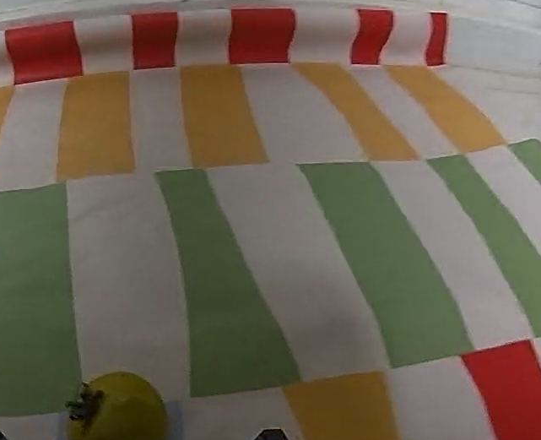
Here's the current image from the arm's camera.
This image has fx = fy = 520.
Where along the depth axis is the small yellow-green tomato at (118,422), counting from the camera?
11.8 centimetres.
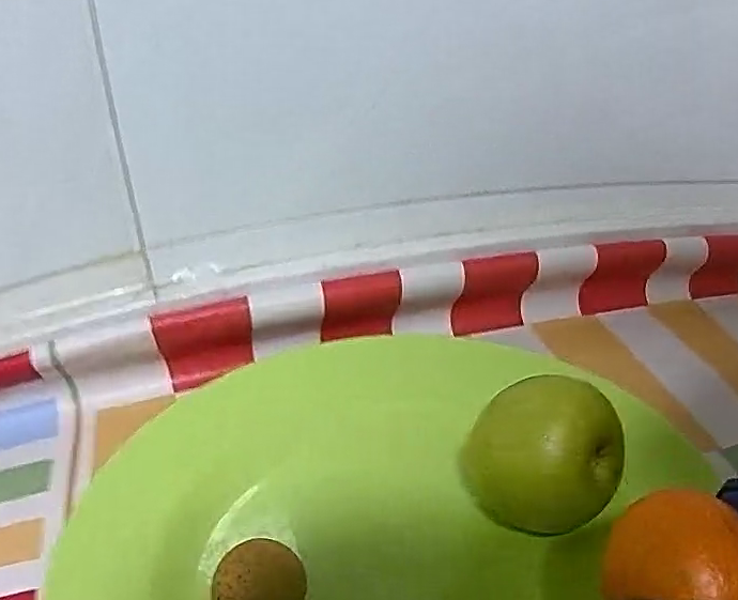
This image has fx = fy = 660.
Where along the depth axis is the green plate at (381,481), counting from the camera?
22.2 centimetres.
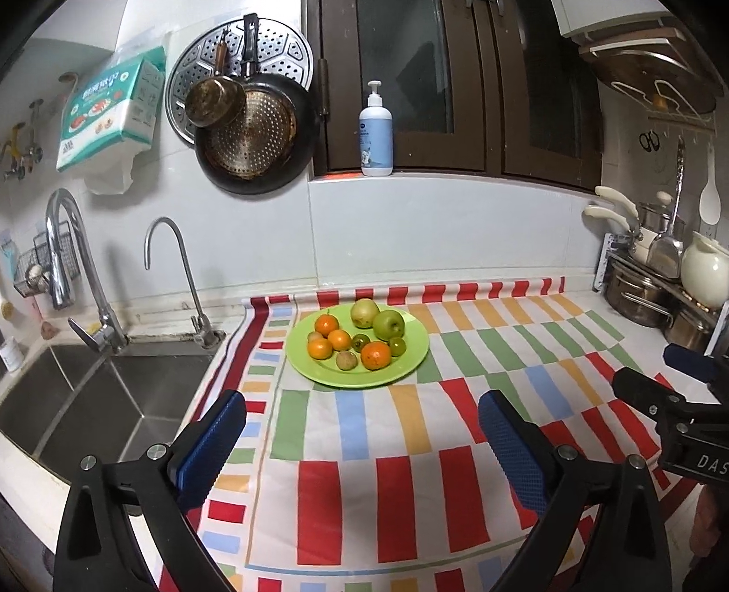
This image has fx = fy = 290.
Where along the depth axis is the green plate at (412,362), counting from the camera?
38.1 centimetres.
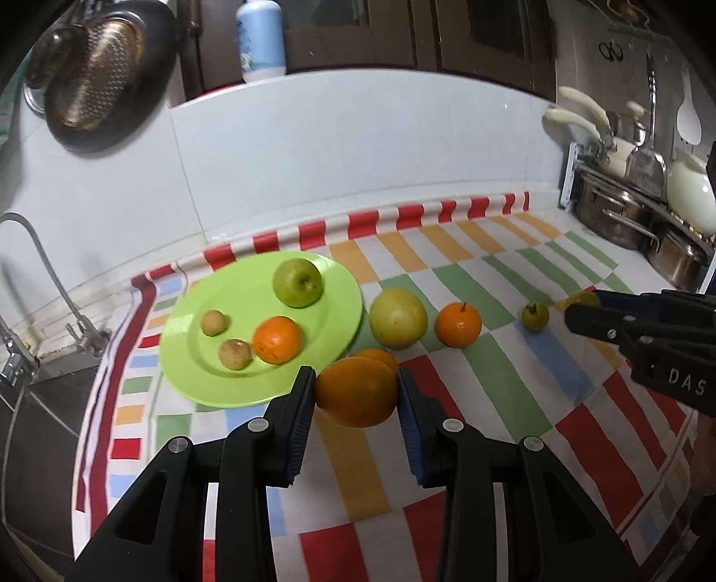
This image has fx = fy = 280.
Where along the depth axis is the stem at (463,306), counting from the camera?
21.6 centimetres.
